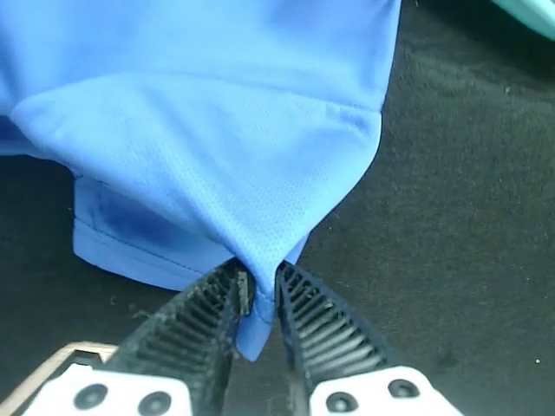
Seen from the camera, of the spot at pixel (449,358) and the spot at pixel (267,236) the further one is the spot at pixel (449,358).
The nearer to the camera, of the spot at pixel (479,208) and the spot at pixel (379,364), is the spot at pixel (379,364).
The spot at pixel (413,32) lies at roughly 212 mm from the camera.
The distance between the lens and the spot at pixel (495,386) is 254 mm.
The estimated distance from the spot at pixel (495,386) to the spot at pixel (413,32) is 224 mm.
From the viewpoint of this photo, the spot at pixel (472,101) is 222 mm away.
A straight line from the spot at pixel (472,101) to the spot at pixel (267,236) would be 161 mm long.
